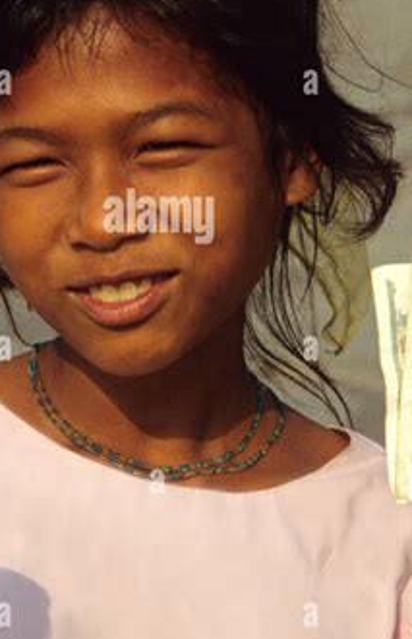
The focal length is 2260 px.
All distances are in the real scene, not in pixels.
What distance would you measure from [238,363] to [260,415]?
0.06 m

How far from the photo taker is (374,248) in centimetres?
694

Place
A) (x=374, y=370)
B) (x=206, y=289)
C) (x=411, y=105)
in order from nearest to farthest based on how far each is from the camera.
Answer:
1. (x=206, y=289)
2. (x=374, y=370)
3. (x=411, y=105)

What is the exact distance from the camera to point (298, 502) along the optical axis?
1985mm

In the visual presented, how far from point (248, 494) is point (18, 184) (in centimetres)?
34

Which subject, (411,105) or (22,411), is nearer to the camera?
(22,411)

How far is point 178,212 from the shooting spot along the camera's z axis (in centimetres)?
184

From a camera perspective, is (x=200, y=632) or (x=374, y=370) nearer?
(x=200, y=632)

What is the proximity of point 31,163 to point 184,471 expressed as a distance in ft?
1.04

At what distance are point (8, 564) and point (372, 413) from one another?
3268 millimetres

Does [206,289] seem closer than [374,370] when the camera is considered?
Yes

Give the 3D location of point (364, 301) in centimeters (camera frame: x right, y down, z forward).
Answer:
(16, -2, 222)

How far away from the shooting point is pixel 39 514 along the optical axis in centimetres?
194

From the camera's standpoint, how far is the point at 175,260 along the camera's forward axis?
183 centimetres

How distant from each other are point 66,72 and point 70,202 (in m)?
0.11

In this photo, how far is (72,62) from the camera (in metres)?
1.85

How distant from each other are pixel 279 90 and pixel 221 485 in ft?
1.14

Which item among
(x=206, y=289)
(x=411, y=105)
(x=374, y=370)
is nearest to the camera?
(x=206, y=289)

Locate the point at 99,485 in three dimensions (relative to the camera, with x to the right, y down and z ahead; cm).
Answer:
(-9, 14, 196)

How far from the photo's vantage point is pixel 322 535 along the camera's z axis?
77.7 inches

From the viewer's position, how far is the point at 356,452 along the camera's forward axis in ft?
6.73

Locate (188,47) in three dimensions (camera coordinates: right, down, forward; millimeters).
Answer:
(-15, -227, 1889)

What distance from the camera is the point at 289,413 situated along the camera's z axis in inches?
82.2
